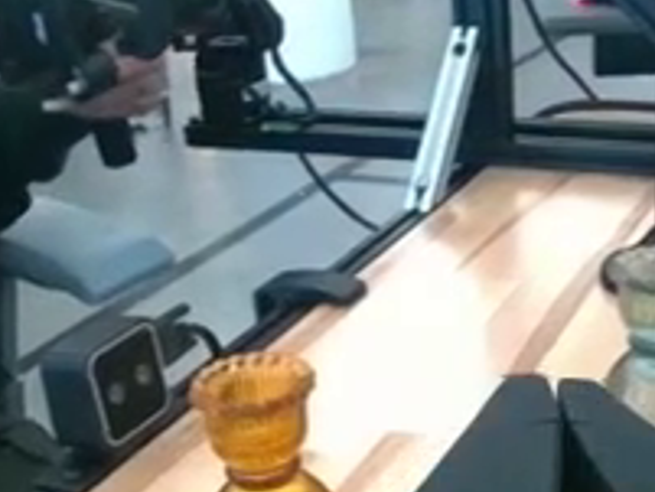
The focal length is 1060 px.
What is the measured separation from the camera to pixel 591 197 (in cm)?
72.8

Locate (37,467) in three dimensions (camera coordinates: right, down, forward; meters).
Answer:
(-0.124, 0.097, 0.482)

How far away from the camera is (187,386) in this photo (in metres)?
0.507

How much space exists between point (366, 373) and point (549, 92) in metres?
0.443

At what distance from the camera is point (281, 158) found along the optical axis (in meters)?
0.904

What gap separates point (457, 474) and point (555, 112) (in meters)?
0.833

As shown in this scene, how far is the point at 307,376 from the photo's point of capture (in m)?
0.332

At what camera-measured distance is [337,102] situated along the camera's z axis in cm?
94.4

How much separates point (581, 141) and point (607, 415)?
0.727 meters

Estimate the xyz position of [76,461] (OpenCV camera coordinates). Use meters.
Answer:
(-0.102, 0.090, 0.459)

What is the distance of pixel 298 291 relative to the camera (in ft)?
1.982

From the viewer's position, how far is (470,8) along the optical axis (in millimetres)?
770

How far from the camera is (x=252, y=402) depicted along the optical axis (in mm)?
321

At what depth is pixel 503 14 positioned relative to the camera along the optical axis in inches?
30.60

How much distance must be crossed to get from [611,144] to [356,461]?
422mm

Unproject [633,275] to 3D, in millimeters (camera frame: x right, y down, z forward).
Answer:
(111, 11, 375)
